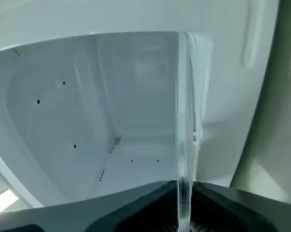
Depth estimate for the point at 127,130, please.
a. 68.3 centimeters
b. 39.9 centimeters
b.
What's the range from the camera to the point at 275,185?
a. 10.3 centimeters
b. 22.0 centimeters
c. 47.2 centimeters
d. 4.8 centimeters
a.
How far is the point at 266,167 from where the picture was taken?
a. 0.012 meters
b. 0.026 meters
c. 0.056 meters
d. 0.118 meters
d.
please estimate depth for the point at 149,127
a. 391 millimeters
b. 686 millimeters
a.
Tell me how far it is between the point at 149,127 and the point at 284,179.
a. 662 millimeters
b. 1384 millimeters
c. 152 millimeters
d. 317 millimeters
d.
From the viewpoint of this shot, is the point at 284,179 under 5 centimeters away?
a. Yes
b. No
b.
